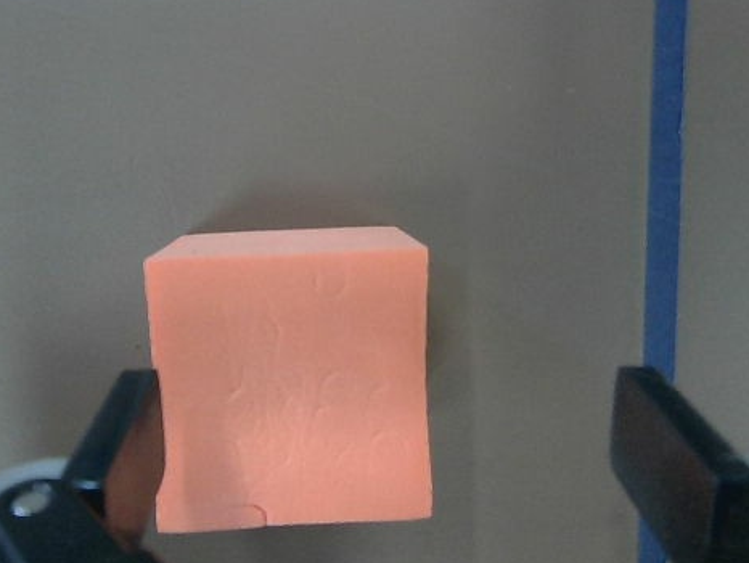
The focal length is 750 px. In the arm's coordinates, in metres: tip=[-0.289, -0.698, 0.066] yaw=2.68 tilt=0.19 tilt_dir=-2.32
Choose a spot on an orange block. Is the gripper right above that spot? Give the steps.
Orange block: at (288, 380)
Going straight down, the gripper lands at: (384, 389)
Error right in the picture ≈ -0.021 m
Error up in the picture ≈ 0.002 m
Picture right, in the arm's axes = (cos(yaw), sin(yaw)) = (cos(2.68), sin(2.68)) = (-0.895, 0.445)
Picture up, in the arm's axes = (-sin(yaw), cos(yaw)) = (-0.445, -0.895)
Move = error right × picture right + error up × picture up = -0.021 × (-0.895, 0.445) + 0.002 × (-0.445, -0.895) = (0.018, -0.011) m
Target = tip + move = (-0.289, -0.698) + (0.018, -0.011) = (-0.271, -0.709) m
Distance to move = √(0.018² + (-0.011)²) = 0.021 m
Lined up (within 0.02 m)? 0.021 ≥ 0.02, so no
